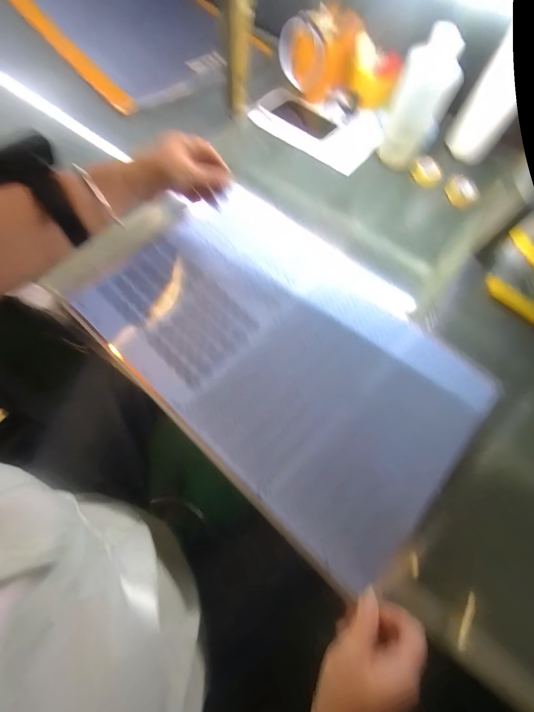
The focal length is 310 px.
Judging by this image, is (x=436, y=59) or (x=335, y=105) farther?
(x=335, y=105)

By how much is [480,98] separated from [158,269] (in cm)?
61.0

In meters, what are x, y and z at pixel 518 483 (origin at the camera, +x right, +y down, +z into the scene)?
(0.570, 0.290, 0.694)

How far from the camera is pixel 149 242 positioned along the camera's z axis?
1.469 feet

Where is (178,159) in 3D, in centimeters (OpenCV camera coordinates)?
(-11.1, -24.7, 38.6)

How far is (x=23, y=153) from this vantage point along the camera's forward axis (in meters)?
0.304

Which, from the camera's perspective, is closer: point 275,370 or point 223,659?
point 275,370

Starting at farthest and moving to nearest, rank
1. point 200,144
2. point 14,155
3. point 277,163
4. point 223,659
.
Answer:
1. point 277,163
2. point 223,659
3. point 200,144
4. point 14,155

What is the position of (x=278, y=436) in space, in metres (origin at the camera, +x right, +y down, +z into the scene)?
(0.013, 0.095, 0.361)

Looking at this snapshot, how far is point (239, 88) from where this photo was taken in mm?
528

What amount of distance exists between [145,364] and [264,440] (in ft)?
0.576

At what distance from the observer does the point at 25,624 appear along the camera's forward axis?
0.169m

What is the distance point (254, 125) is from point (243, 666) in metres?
0.867

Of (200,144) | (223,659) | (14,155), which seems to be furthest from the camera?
(223,659)

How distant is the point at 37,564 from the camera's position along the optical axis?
18.6 centimetres

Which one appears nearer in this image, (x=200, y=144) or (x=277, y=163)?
(x=200, y=144)

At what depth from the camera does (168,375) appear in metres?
0.383

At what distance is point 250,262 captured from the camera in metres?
0.422

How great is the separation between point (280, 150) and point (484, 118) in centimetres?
36.0

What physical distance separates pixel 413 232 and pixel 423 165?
0.146 m

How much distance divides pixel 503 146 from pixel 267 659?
0.912 m

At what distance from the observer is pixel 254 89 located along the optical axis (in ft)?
2.164

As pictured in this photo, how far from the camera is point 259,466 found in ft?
1.149
